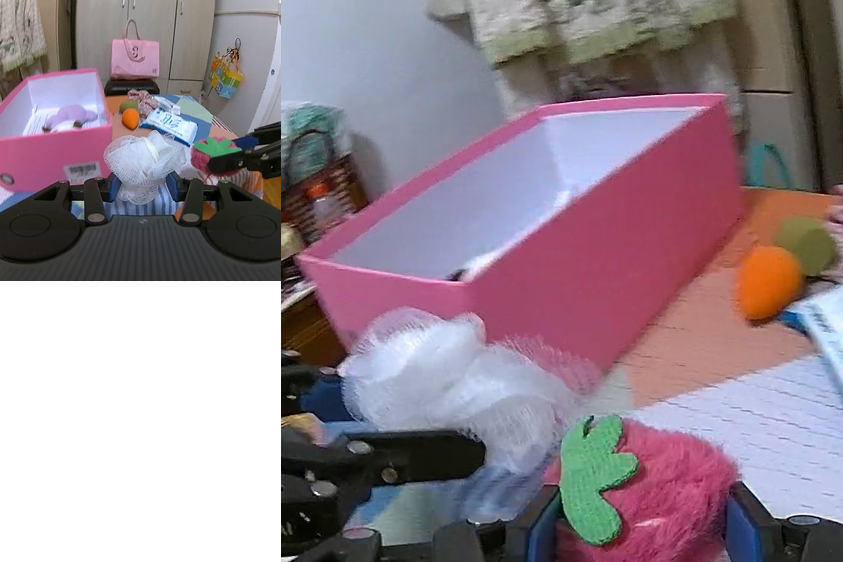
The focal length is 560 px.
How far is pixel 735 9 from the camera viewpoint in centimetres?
109.8

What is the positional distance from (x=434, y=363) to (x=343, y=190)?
1.147 metres

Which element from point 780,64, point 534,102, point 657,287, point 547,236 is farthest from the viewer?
point 780,64

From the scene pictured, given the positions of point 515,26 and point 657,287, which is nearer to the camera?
point 657,287

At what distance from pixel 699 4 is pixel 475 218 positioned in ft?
2.791

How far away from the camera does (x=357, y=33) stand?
1.366 m

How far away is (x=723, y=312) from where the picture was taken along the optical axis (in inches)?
14.26

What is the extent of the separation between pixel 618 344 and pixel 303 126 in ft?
3.912

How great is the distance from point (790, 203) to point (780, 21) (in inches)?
35.16

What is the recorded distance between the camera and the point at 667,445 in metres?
0.133

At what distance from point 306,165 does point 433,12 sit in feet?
1.827

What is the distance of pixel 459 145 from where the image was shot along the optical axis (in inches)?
64.57

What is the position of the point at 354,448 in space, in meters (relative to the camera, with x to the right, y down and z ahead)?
(-0.065, 0.049, 0.162)

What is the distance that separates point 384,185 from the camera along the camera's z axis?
5.033ft

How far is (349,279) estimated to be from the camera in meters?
0.328

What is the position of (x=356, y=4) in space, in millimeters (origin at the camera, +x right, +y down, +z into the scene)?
(-569, -760, 1340)

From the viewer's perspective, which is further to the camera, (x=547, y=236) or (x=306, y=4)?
(x=306, y=4)

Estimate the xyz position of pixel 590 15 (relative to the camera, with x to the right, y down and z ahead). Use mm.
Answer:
(39, -510, 1002)

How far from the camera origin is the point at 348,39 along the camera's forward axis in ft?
4.451

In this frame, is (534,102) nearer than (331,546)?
No

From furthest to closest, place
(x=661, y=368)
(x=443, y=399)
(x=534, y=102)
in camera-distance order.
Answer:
(x=534, y=102), (x=661, y=368), (x=443, y=399)

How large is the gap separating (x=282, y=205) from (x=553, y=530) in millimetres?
1336

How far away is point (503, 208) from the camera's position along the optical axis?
0.536 m
